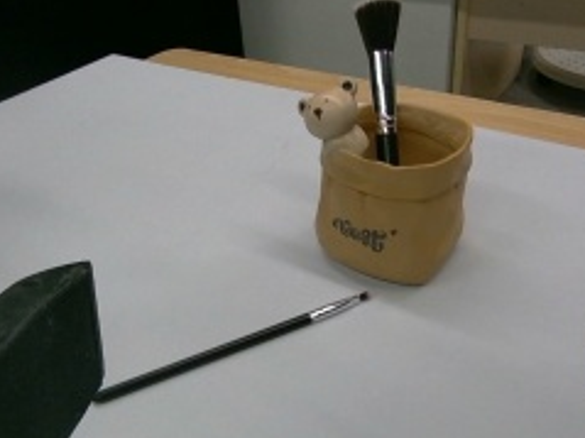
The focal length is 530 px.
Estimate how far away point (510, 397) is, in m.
0.233
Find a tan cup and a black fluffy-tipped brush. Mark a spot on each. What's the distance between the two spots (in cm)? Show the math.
Tan cup: at (390, 211), depth ~ 26.5 cm
Black fluffy-tipped brush: at (375, 8), depth ~ 28.6 cm
Difference across the image ~ 11.1 cm
Depth difference = 28.6 - 26.5 = 2.1 cm
Straight-line distance = sqrt(difference across the image**2 + depth difference**2) = sqrt(11.1**2 + 2.1**2) = 11.3 cm
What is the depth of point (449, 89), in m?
1.557
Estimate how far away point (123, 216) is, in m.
0.381
